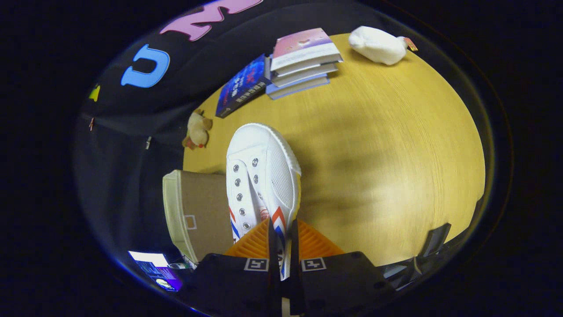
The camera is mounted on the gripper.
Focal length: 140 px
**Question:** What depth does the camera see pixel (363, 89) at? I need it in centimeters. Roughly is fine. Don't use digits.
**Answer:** twenty-four centimetres

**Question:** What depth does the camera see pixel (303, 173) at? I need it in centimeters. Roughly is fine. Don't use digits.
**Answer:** twenty-nine centimetres

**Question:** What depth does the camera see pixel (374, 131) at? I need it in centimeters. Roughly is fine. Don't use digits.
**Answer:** twenty-two centimetres

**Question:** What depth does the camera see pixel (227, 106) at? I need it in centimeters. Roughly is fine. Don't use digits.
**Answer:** forty-two centimetres

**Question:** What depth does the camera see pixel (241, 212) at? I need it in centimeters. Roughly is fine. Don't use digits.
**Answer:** fourteen centimetres

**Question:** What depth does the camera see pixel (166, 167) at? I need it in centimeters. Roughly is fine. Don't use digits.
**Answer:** eighty-six centimetres

